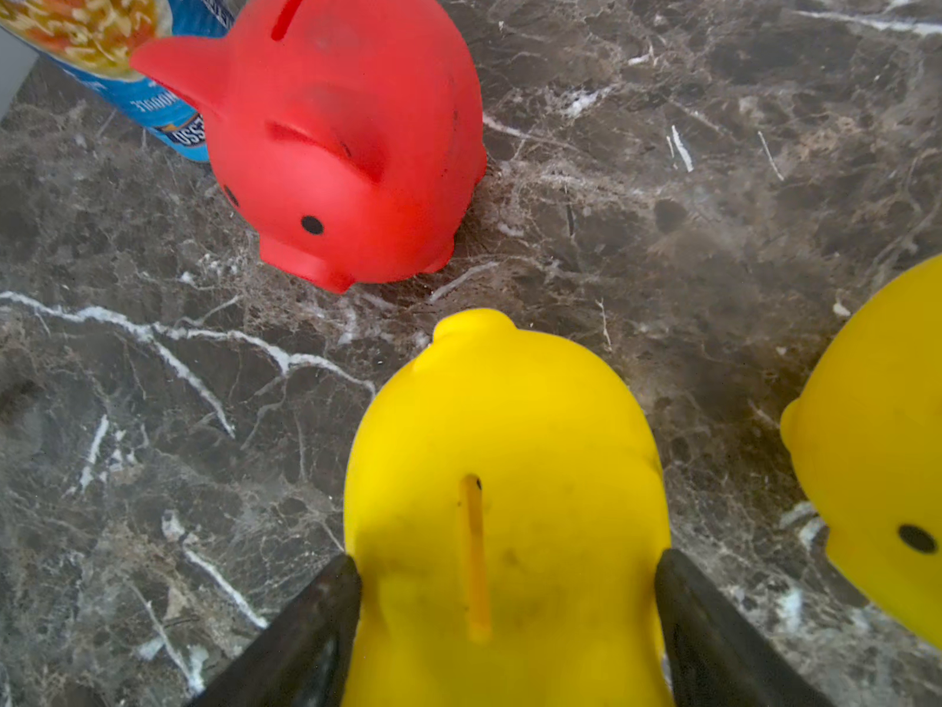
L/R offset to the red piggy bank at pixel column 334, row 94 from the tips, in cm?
5.2 left

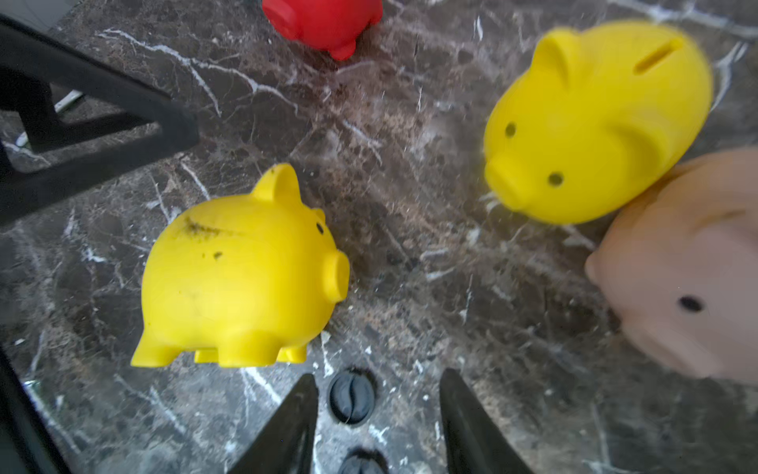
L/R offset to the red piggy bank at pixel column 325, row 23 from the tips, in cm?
4.7 left

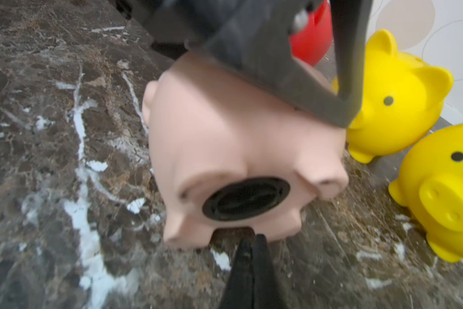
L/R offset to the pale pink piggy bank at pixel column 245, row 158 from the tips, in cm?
0.3 left

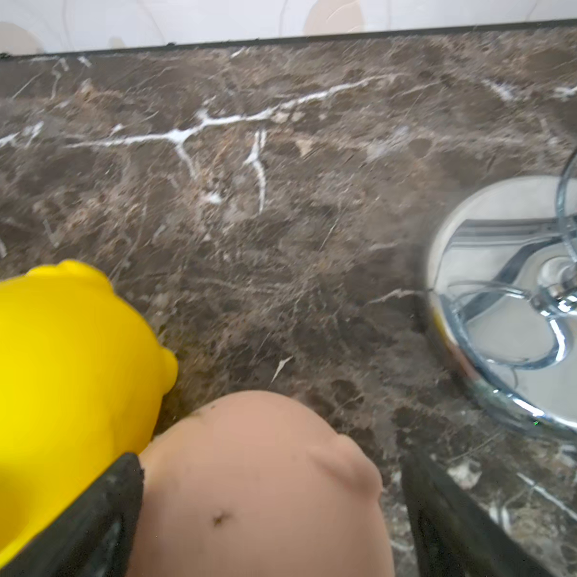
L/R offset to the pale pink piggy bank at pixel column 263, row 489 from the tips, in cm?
0.3 left

